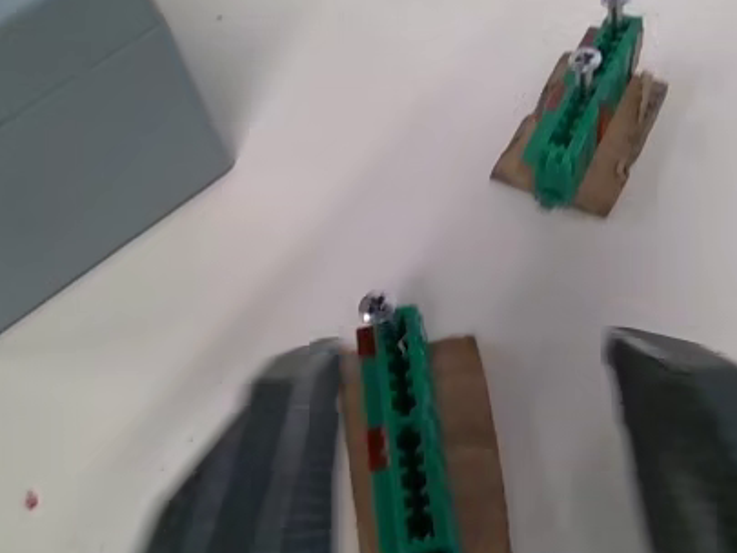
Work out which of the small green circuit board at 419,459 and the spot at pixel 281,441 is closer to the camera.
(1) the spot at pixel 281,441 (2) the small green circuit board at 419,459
1

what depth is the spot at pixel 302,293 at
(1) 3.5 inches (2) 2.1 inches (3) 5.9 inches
3

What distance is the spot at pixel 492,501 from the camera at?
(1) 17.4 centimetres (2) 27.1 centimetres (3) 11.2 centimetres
3

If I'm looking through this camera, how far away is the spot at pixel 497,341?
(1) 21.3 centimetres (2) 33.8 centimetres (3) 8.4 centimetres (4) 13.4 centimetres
4

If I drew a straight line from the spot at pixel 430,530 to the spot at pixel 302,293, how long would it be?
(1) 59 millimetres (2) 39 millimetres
1

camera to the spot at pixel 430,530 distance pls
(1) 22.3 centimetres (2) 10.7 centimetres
2

